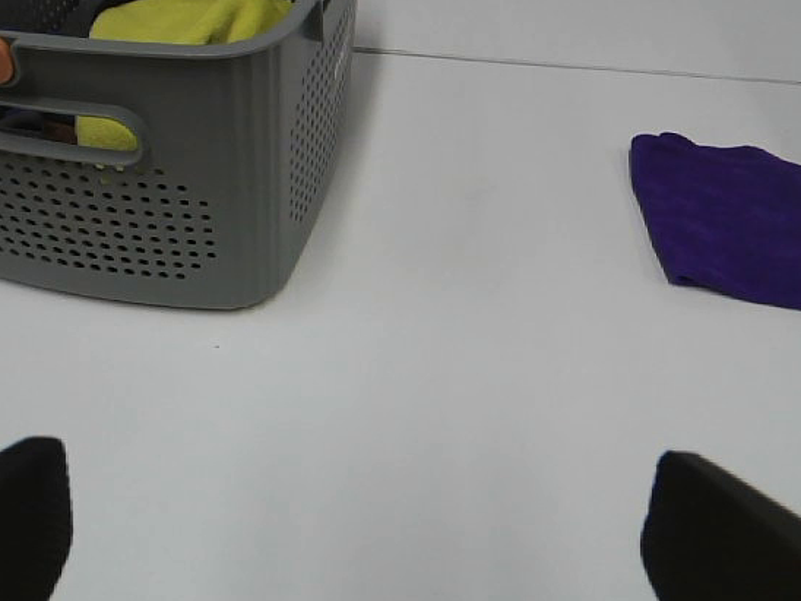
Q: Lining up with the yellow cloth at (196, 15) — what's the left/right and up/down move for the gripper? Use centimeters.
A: Aligning the claw with the yellow cloth at (196, 15) in the end effector's frame takes 11 cm left and 8 cm up.
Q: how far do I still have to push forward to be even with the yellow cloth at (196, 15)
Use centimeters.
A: The approach-axis offset between the TCP and the yellow cloth at (196, 15) is 42 cm.
